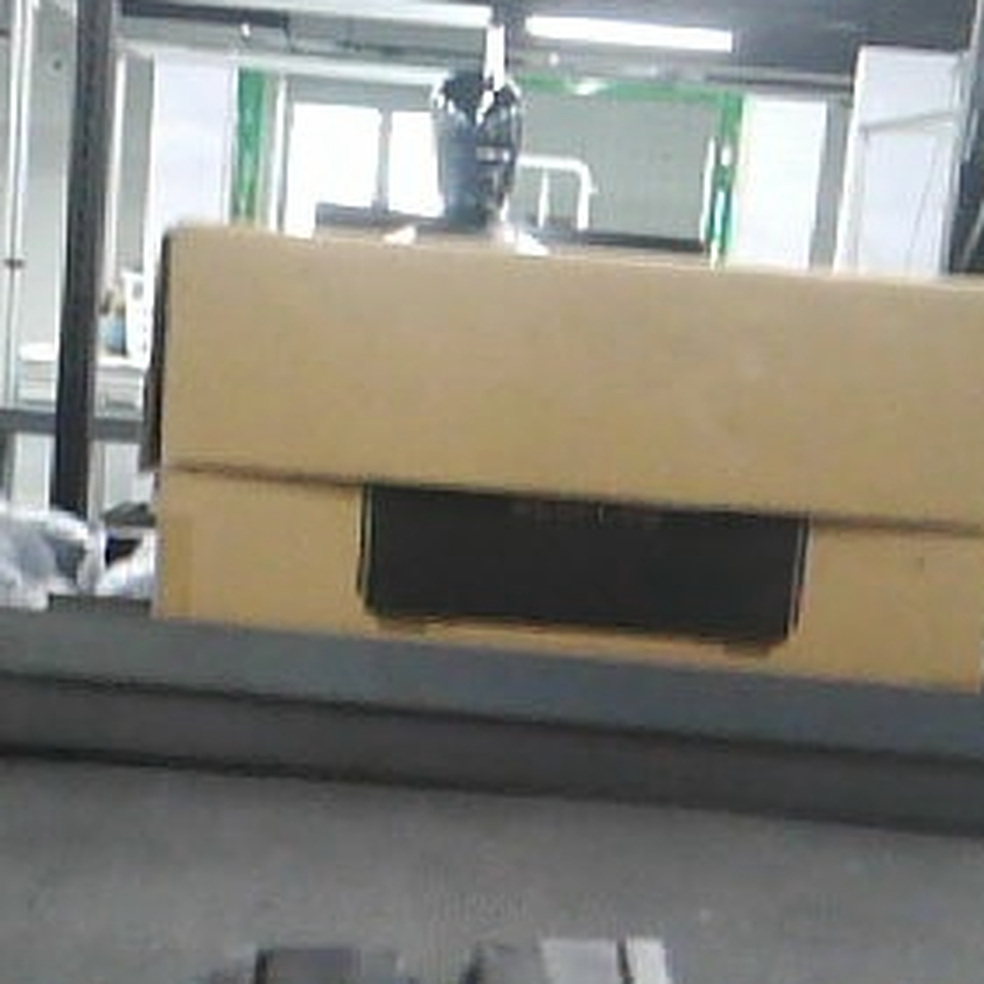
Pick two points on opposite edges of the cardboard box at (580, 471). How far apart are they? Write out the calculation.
Actual size ≈ 21.2 cm
Endpoints: (565, 645), (599, 258)
Size in the image = √((599 − 565)² + (645 − 258)²) = 388 px
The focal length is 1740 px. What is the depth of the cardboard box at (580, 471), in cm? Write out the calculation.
Depth = focal length × actual size ÷ size in the image = 1740 × 21.2 ÷ 388 = 95.1 cm
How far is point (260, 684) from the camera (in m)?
0.93
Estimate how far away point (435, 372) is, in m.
0.92
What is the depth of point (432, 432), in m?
0.93
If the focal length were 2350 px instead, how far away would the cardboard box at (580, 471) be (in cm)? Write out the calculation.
Depth = focal length × actual size ÷ size in the image = 2350 × 21.2 ÷ 388 = 128.4 cm
